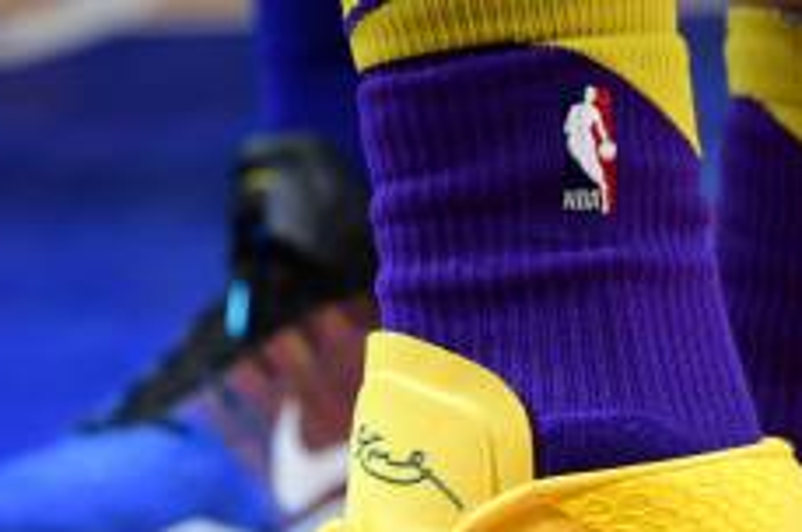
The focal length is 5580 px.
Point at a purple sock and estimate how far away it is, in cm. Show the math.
Pixel: (555, 250)
Edges: (418, 57), (702, 449)
Size in pixels = √((702 − 418)² + (449 − 57)²) = 484 px
Physical size ≈ 11.9 cm
Distance from the camera = focal length × physical size ÷ size in pixels = 5580 × 11.9 ÷ 484 = 137.2 cm
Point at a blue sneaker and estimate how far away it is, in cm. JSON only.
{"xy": [197, 421], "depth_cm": 199.0}
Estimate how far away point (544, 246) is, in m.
1.374
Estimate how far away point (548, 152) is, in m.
1.369
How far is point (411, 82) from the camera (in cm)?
137.1
